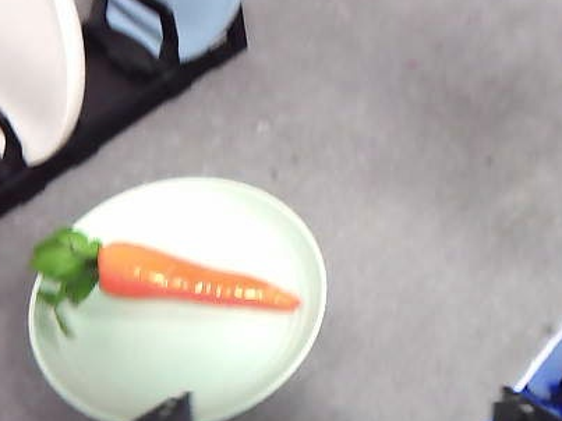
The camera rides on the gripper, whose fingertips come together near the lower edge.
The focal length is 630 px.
1. Say whether the arm needs to shift left or right to align with the plate near <169, 357>. Use a full sentence.
In the photo, the plate near <169, 357> is found to the left of the gripper.
2. How far must I push the gripper forward so the fingertips line up with the plate near <169, 357>? I need it in m. Use a full sentence.
Measured along the approach axis, the fingertips are short of the plate near <169, 357> by 0.276 m.
